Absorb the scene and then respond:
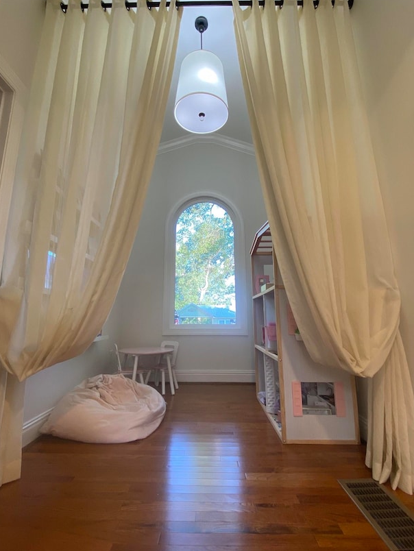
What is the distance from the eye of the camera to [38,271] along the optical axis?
4.06ft

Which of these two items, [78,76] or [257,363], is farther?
[257,363]

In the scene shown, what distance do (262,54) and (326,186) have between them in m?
0.84

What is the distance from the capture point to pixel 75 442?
66.1 inches

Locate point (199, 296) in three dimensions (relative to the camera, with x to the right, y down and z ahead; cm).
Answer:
(-10, 29, 354)

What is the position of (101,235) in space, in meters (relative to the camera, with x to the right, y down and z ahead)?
(-0.55, -0.21, 1.32)

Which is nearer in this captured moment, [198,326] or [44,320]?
[44,320]

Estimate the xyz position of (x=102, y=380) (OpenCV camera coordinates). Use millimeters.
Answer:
(-903, 905, 2209)

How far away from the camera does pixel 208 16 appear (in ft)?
7.08

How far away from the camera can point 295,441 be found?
1.63m

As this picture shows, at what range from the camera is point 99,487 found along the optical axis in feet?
3.99

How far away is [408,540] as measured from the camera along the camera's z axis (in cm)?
91

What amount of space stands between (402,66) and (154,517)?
7.69 ft

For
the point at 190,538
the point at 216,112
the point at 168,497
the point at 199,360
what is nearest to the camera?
the point at 190,538

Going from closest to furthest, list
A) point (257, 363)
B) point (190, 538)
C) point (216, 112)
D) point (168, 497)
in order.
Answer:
point (190, 538) → point (168, 497) → point (216, 112) → point (257, 363)

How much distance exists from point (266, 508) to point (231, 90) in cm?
356

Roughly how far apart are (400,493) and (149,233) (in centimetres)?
337

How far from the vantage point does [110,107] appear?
1.41 m

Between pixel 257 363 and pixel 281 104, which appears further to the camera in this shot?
pixel 257 363

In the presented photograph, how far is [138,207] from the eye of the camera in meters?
1.38

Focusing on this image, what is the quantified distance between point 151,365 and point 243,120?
3.39m

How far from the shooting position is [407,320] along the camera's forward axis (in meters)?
1.27

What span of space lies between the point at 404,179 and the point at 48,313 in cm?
187
